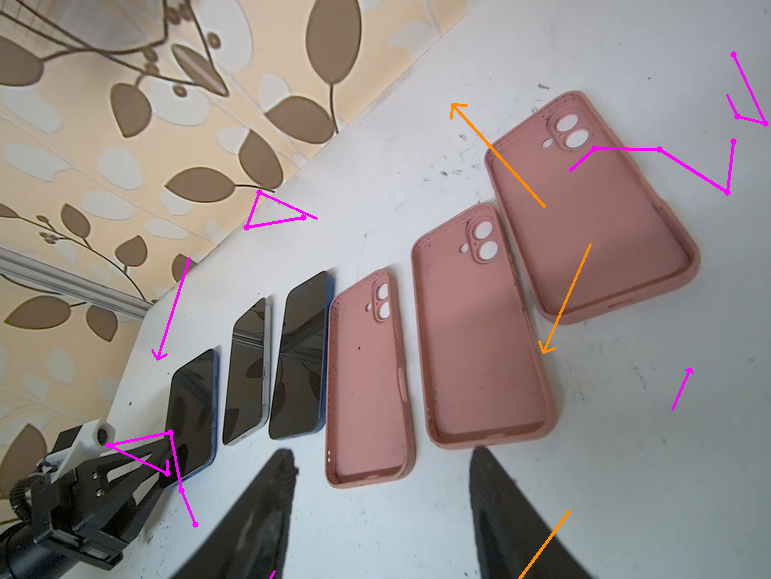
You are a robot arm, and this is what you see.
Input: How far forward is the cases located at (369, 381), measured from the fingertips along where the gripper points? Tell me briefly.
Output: Approx. 5.2 in.
